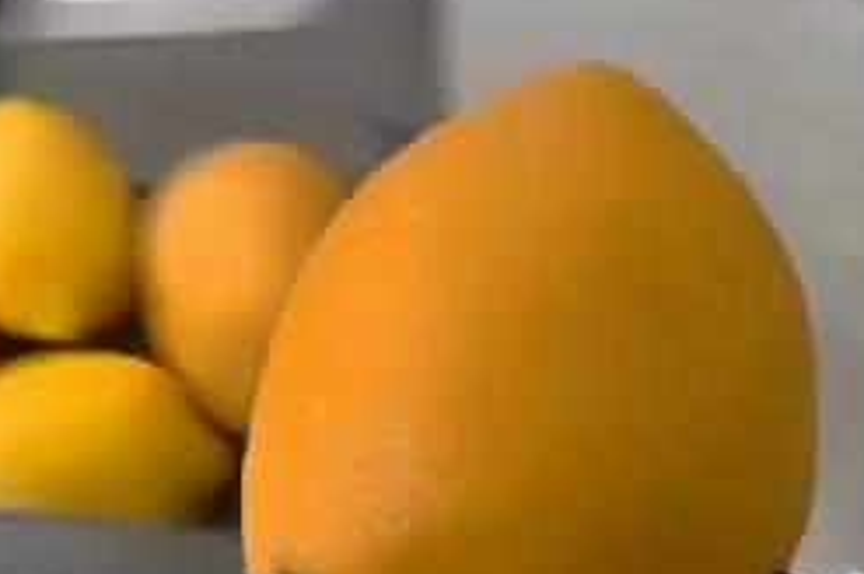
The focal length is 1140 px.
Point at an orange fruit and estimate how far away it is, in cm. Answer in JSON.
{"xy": [536, 456], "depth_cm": 9.2}
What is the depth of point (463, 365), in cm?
9.3
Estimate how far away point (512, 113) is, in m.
0.107
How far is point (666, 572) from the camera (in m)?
0.094
